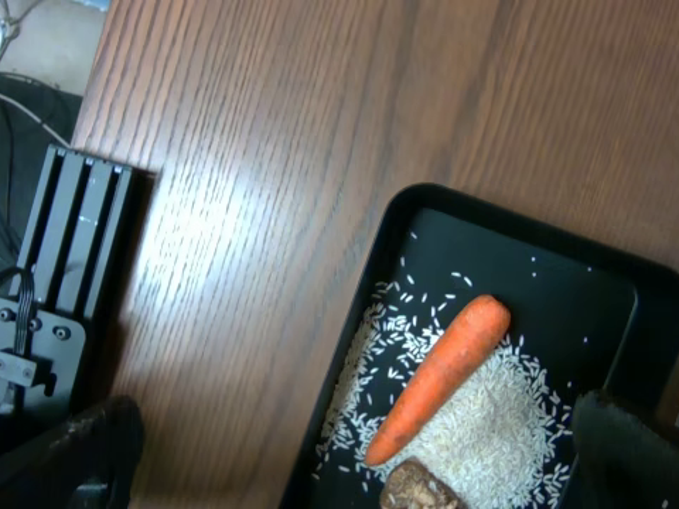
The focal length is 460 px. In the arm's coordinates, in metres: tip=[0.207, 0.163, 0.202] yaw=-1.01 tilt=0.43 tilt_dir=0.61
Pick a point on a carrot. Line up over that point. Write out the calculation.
Carrot: pixel (463, 348)
Spot straight below the gripper: (362, 300)
Gap right in the image ≈ 0.062 m
Gap up in the image ≈ -0.028 m
Image right, in the arm's axes = (cos(yaw), sin(yaw)) = (cos(-1.01), sin(-1.01)) = (0.532, -0.847)
Image up, in the arm's axes = (-sin(yaw), cos(yaw)) = (0.847, 0.532)
Move = gap right × image right + gap up × image up = 0.062 × (0.532, -0.847) + (-0.028) × (0.847, 0.532) = (0.009, -0.067) m
Goal = tip + move = (0.207, 0.163) + (0.009, -0.067) = (0.216, 0.096) m
Distance to move = √(0.009² + (-0.067)²) = 0.068 m
Lined up already (within 0.02 m)? 0.068 ≥ 0.02, so no
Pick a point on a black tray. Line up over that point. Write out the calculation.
Black tray: pixel (601, 306)
Spot straight below the gripper: (362, 300)
Gap right in the image ≈ 0.156 m
Gap up in the image ≈ -0.004 m
Image right, in the arm's axes = (cos(yaw), sin(yaw)) = (cos(-1.01), sin(-1.01)) = (0.532, -0.847)
Image up, in the arm's axes = (-sin(yaw), cos(yaw)) = (0.847, 0.532)
Move = gap right × image right + gap up × image up = 0.156 × (0.532, -0.847) + (-0.004) × (0.847, 0.532) = (0.080, -0.134) m
Goal = tip + move = (0.207, 0.163) + (0.080, -0.134) = (0.287, 0.029) m
Distance to move = √(0.080² + (-0.134)²) = 0.156 m
Lined up already (within 0.02 m)? 0.156 ≥ 0.02, so no
